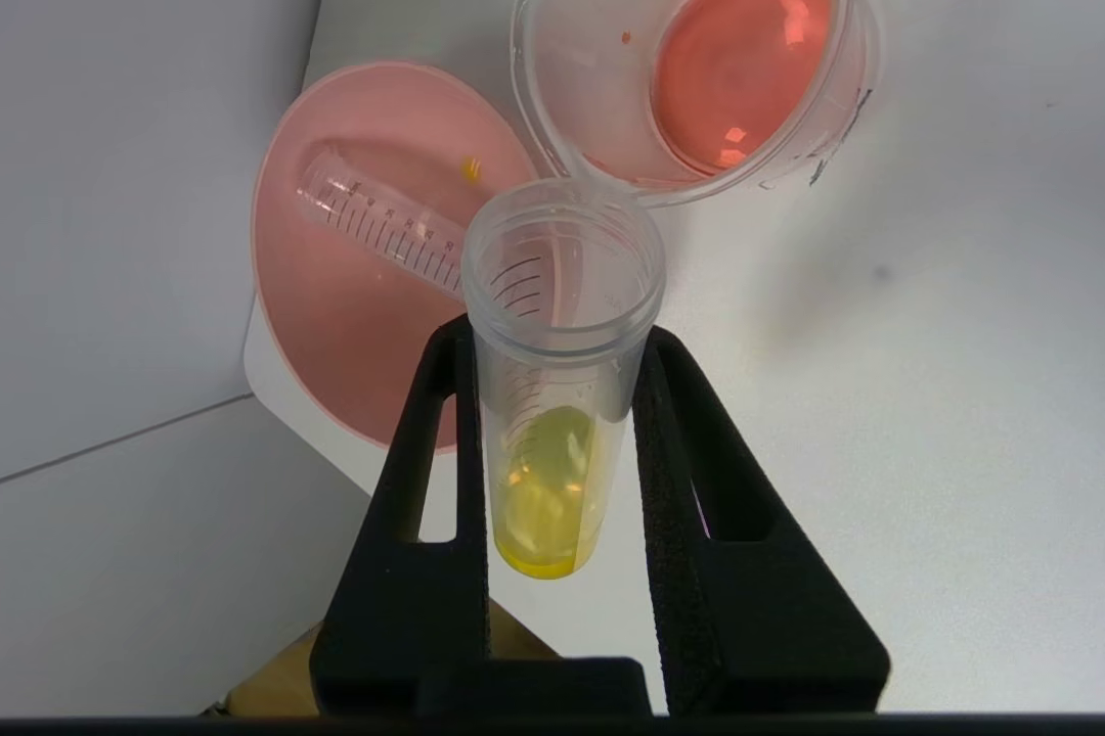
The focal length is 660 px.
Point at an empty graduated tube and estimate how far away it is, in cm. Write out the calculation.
Location: (378, 221)
Edges: (372, 251), (405, 196)
Size in the image = sqrt((405 - 372)^2 + (251 - 196)^2) = 64 px
True size ≈ 2.7 cm
Depth = focal length * true size / size in the image = 660 * 2.7 / 64 = 27.8 cm
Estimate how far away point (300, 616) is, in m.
0.765
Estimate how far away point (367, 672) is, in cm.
6.6
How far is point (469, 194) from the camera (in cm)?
30.2
